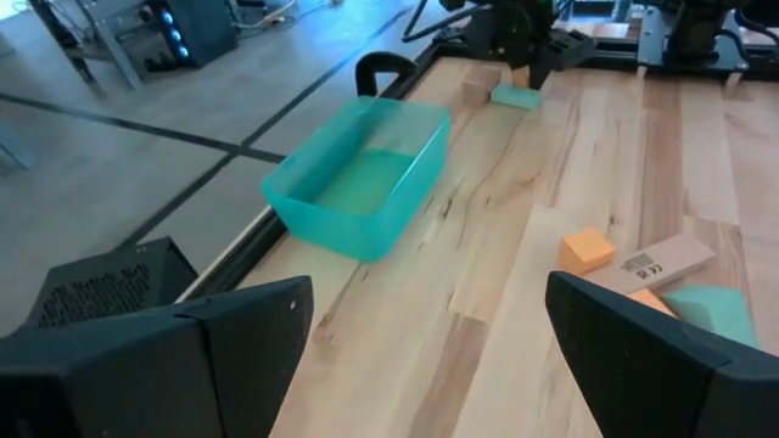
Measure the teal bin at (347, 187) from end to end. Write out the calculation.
Real size ≈ 20.6 cm
Edge pixels: (300, 238), (445, 107)
Apparent size = √((445 - 300)² + (238 - 107)²) = 195 px
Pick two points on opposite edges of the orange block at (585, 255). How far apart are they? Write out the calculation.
Real size ≈ 3.2 cm
Edge pixels: (577, 233), (591, 269)
Apparent size = √((591 - 577)² + (269 - 233)²) = 39 px
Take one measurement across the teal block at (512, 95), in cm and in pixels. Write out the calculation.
Real size ≈ 6.4 cm
Edge pixels: (492, 92), (539, 101)
Apparent size = √((539 - 492)² + (101 - 92)²) = 48 px
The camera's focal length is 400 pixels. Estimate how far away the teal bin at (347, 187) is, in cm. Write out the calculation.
Distance = focal length × real size / apparent size = 400 × 20.6 / 195 = 42.3 cm
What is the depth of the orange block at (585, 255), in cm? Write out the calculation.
Distance = focal length × real size / apparent size = 400 × 3.2 / 39 = 32.8 cm
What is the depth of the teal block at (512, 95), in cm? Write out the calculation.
Distance = focal length × real size / apparent size = 400 × 6.4 / 48 = 53.3 cm
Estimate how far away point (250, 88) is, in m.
2.645
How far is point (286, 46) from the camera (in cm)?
310.5
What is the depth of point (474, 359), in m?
0.295
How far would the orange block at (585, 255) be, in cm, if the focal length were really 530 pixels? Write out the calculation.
Distance = focal length × real size / apparent size = 530 × 3.2 / 39 = 43.5 cm
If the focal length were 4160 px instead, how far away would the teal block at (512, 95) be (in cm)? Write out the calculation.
Distance = focal length × real size / apparent size = 4160 × 6.4 / 48 = 554.7 cm
